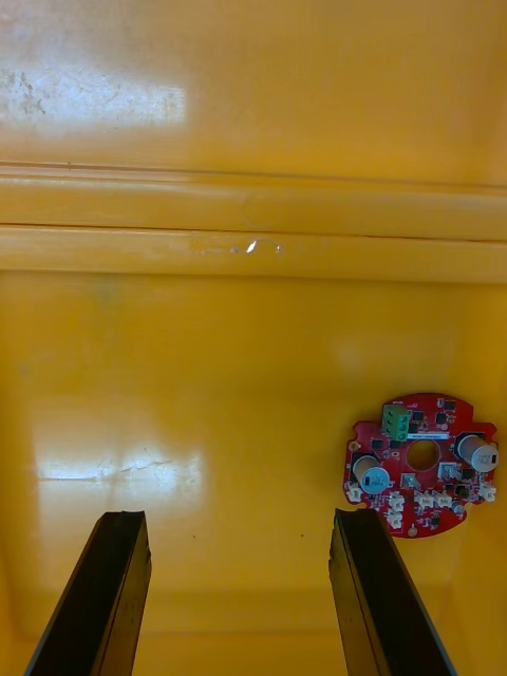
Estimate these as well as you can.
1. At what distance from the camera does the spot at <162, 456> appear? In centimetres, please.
Roughly 24.1 centimetres.
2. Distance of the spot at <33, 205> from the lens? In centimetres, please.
13.4 centimetres.
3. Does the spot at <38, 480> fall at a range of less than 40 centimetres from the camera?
yes
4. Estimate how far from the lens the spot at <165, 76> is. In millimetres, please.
The depth is 180 millimetres.
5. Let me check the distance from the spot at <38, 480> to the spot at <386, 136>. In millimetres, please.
264 millimetres
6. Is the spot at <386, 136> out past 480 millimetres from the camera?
no
